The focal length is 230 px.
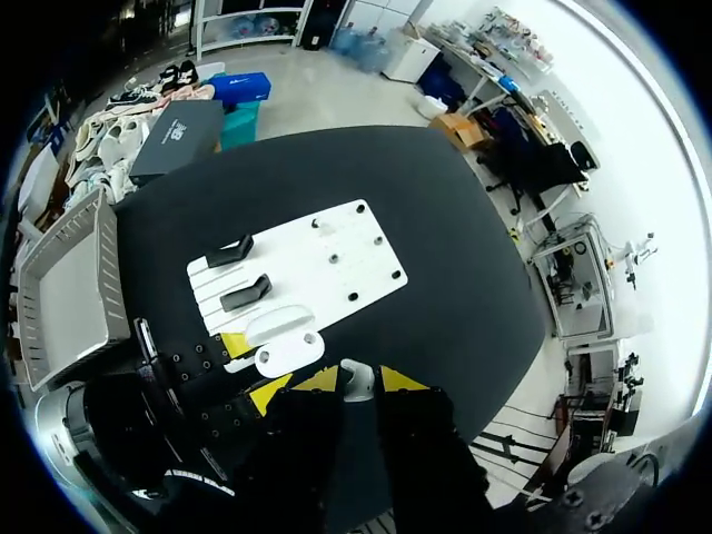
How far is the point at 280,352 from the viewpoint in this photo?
14.6 centimetres

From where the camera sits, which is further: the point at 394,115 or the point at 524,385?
the point at 394,115

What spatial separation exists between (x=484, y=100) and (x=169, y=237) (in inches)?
127.90

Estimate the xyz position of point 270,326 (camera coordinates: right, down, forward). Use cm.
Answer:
(-5.6, 3.0, 13.8)

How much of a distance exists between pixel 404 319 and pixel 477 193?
0.408 metres

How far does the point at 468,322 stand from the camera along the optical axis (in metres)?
0.409

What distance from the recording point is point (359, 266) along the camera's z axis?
0.348m

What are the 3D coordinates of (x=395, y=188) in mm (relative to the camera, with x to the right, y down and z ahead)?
(67, -175, 424)

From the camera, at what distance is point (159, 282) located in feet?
0.803

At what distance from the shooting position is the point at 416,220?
0.421m

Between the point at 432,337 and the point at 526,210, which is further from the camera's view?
the point at 526,210

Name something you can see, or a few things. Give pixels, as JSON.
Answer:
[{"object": "small white earbud", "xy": [356, 382]}]

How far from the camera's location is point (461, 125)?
1.682 metres

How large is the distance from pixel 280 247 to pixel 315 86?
207.4 centimetres

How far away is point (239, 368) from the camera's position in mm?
257

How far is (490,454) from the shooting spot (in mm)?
1156

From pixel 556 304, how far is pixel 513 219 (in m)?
0.975

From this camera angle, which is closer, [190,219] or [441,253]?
[190,219]
